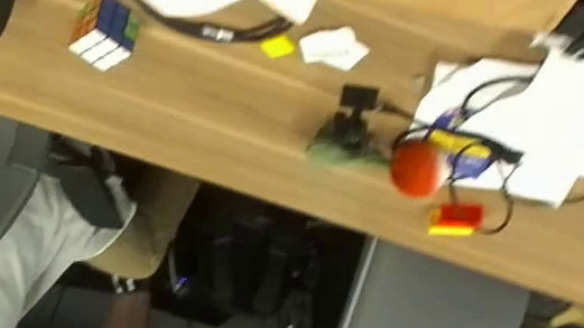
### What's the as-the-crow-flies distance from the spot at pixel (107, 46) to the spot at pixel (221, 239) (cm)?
About 168.3 cm.

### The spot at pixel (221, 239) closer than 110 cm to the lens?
Nope.

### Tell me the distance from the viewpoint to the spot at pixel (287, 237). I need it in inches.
About 107.8 in.

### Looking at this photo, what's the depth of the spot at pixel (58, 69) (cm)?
About 113.1 cm.

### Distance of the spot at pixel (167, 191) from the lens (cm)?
About 223.4 cm.

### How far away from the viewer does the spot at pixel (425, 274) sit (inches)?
About 60.2 in.

